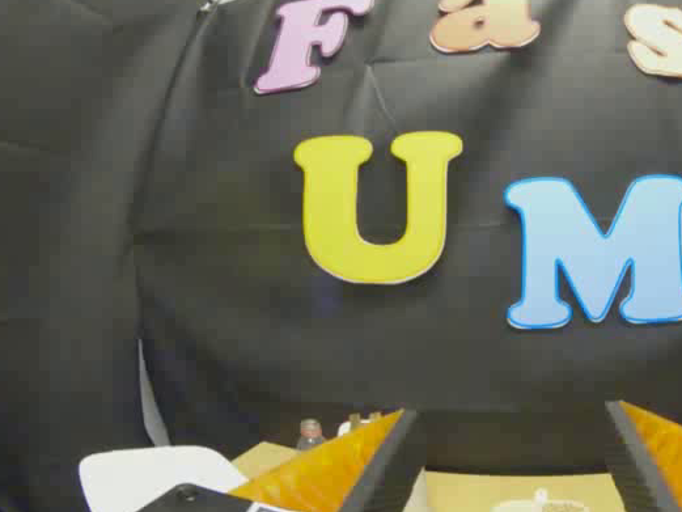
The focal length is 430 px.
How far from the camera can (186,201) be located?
1.049 metres

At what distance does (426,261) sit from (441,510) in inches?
22.40

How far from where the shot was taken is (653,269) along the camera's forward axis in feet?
2.058

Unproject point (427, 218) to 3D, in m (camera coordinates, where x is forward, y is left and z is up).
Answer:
(0.814, -0.171, 0.086)

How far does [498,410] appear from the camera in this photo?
754mm

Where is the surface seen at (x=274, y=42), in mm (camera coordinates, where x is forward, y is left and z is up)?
(1002, 238, 627)

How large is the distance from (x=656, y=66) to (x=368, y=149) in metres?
0.681

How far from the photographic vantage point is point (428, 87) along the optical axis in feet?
2.718

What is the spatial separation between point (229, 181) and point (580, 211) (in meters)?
0.803

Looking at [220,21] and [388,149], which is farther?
[220,21]

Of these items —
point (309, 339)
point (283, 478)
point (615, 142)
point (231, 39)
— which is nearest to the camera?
point (283, 478)

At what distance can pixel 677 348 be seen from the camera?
60.6 cm

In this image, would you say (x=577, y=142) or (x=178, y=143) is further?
(x=178, y=143)

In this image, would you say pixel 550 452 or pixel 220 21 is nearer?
pixel 550 452

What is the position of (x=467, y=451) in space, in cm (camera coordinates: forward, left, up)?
(77.8, -22.9, -47.8)

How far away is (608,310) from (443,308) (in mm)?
328

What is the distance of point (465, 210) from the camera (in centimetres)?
78.8

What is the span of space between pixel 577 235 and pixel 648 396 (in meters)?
0.418

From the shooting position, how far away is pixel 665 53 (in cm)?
61.5

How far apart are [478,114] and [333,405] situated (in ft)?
2.552

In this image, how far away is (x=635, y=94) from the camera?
0.651m

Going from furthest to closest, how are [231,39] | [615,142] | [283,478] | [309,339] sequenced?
1. [231,39]
2. [309,339]
3. [615,142]
4. [283,478]

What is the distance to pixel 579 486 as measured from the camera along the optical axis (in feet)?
2.074
